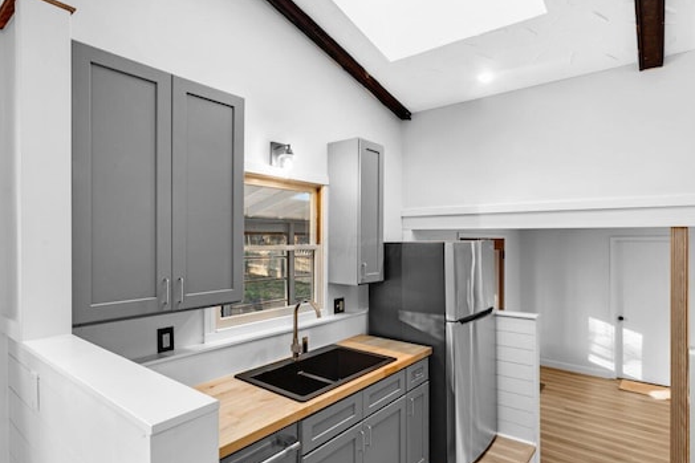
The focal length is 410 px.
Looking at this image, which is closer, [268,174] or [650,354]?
[268,174]

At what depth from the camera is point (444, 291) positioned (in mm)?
2792

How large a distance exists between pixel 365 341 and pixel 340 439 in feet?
3.55

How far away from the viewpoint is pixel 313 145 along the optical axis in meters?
2.89

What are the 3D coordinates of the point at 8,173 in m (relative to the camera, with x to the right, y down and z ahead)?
(-1.22, -0.21, 1.51)

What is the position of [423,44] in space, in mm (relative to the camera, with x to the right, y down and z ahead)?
(539, -1310, 2890)

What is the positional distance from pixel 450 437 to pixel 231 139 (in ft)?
7.73

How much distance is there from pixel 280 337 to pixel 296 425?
2.70 feet

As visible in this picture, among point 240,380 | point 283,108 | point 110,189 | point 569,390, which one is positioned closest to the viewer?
point 110,189

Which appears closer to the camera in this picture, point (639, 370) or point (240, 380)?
point (240, 380)

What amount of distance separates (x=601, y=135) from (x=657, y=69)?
496mm

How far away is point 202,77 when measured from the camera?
223 cm

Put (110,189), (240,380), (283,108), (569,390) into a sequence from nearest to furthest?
(110,189)
(240,380)
(283,108)
(569,390)

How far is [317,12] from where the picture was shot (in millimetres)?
2707

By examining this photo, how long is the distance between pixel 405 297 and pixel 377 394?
0.91 m

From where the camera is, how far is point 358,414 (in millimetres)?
2125

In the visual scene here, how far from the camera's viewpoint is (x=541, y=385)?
5104 millimetres

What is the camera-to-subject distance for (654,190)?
265 cm

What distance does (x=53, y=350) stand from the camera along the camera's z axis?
48.9 inches

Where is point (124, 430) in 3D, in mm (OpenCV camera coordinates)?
(-474, 423, 861)

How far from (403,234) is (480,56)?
5.35 feet

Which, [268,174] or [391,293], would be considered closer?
[268,174]

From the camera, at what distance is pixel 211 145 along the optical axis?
1859 millimetres
